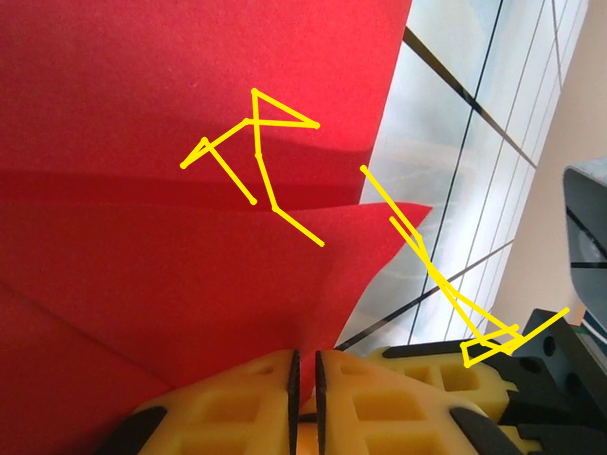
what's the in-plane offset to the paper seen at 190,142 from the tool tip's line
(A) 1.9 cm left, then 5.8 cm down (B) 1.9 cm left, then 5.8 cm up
(B)
